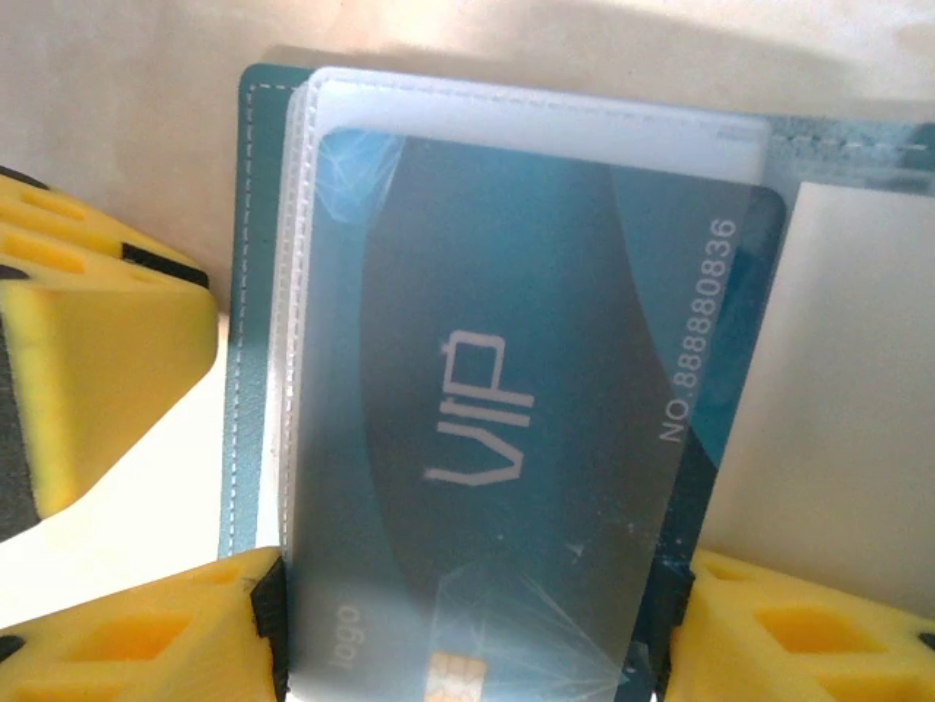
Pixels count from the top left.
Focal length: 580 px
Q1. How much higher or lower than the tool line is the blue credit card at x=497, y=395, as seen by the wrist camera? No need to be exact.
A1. Up 0.04 m

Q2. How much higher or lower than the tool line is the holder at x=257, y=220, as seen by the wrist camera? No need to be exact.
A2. Up 0.05 m

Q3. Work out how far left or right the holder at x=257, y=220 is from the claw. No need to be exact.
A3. Left 0.04 m

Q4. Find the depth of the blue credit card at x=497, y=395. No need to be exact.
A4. 0.07 m

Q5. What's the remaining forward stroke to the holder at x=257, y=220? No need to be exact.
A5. 0.03 m

